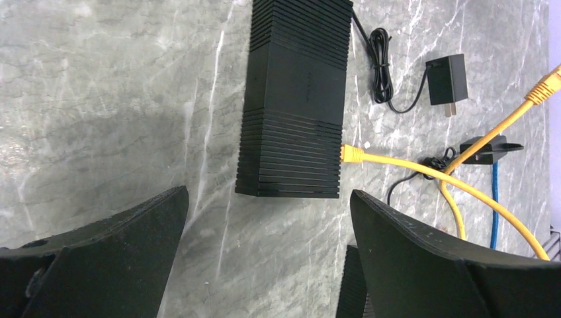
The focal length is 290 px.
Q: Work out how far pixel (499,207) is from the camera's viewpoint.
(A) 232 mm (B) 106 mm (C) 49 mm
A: A
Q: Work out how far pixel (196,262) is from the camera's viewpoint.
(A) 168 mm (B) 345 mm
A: A
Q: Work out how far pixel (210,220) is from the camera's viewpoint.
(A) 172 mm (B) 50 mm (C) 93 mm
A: A
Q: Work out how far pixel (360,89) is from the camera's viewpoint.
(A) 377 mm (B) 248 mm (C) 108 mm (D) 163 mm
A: B
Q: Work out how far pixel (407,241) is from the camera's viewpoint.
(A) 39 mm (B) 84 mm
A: B
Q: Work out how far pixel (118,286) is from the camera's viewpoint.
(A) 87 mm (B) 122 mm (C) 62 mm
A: A
